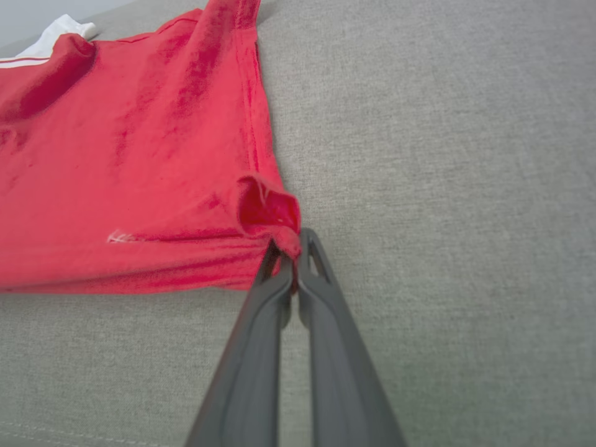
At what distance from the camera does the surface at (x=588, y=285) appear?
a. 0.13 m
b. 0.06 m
a.
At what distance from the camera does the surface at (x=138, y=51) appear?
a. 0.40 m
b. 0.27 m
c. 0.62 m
b.
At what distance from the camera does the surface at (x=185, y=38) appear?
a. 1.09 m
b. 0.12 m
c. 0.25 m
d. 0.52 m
c.
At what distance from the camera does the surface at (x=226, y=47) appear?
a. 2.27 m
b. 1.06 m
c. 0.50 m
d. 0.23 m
d.
